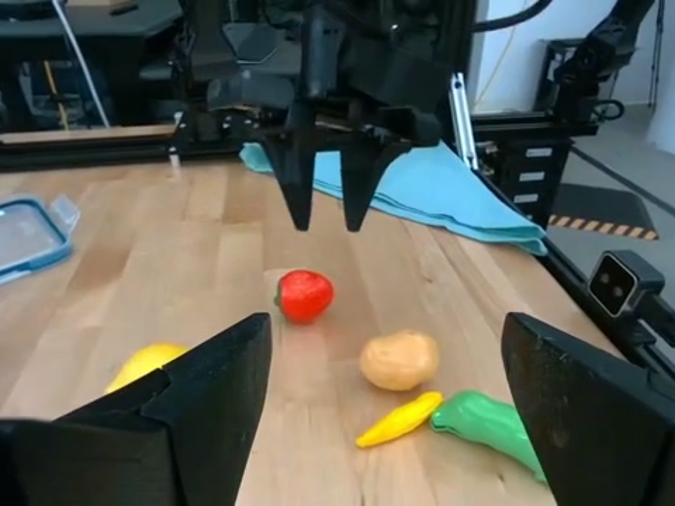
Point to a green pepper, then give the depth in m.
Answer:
(495, 427), 0.277 m

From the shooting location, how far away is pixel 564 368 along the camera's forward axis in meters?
0.078

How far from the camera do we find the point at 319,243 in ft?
1.625

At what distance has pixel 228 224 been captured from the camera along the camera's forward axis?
0.532 meters

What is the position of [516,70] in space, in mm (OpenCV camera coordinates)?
(1356, -1377, 3415)

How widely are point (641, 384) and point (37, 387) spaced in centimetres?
38.6

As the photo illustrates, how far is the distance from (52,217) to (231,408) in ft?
1.811

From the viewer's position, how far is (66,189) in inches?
24.14

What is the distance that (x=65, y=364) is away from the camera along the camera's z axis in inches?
13.93

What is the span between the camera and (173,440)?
0.199 feet

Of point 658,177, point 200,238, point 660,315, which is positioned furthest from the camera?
point 658,177

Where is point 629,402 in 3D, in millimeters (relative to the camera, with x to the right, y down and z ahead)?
(42, 21, 63)

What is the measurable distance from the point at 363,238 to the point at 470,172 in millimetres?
214

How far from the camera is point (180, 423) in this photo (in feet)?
0.205

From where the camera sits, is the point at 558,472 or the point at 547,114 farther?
the point at 547,114

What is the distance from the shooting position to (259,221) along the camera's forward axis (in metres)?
0.538

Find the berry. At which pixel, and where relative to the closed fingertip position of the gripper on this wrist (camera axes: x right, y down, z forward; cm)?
(303, 297), offset (-4.0, 1.6, 26.0)

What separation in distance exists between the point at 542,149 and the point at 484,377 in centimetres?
55.6

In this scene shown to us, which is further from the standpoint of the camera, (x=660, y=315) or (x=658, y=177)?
(x=658, y=177)
